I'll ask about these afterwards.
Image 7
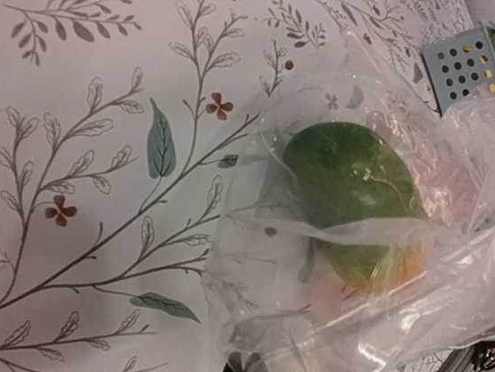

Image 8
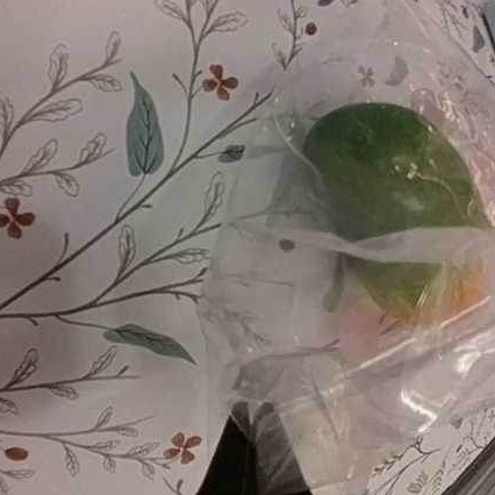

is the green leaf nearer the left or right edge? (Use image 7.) left
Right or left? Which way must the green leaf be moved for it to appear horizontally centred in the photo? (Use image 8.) right
